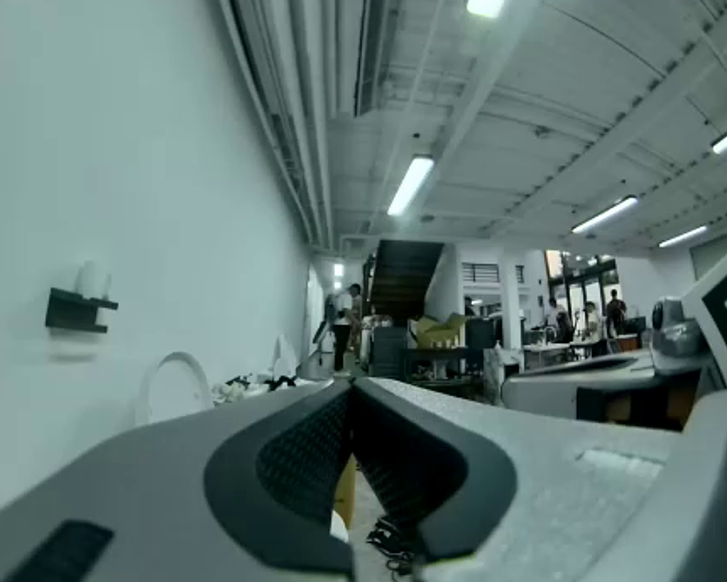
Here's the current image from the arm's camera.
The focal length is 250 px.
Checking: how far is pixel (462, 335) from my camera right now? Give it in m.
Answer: 4.16 m.
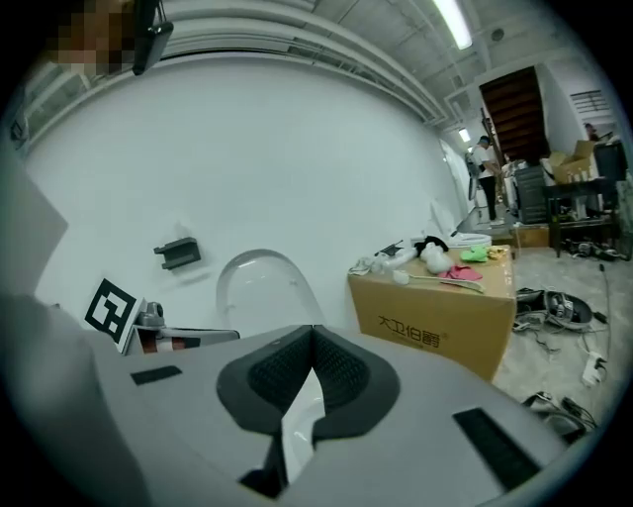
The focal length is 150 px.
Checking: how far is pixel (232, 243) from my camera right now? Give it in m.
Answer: 0.65 m.
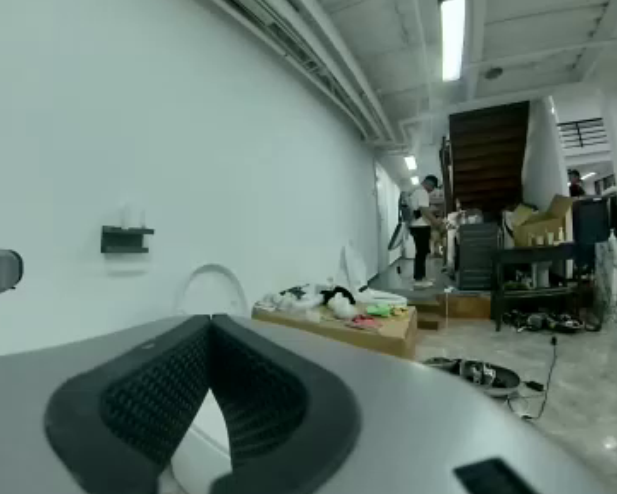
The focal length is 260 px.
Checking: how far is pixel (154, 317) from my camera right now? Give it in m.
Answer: 0.91 m.
